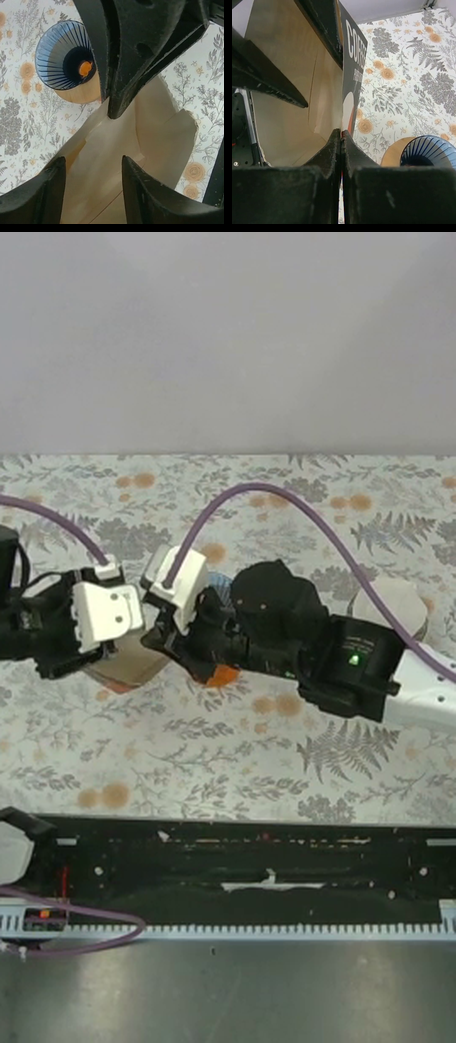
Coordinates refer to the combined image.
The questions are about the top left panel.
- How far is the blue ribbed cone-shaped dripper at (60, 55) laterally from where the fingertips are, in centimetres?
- left by 5.3 cm
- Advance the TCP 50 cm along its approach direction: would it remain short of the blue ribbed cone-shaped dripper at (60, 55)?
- no
